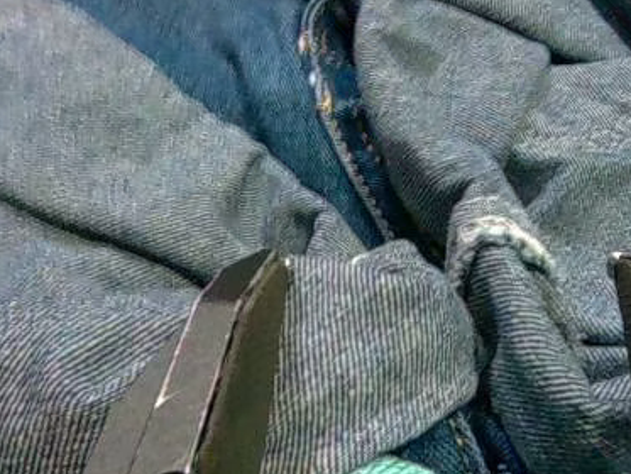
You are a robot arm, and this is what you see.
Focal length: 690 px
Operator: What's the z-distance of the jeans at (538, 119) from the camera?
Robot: 16.6 cm
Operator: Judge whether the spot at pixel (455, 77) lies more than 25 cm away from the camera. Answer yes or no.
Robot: no
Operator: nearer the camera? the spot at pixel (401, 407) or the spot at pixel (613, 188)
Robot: the spot at pixel (401, 407)
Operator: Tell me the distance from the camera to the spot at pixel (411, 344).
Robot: 11.6 cm
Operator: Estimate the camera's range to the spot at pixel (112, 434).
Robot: 7.7 cm
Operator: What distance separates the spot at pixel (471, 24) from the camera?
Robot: 17.9 cm
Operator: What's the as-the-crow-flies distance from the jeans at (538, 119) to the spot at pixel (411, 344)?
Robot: 8.0 cm
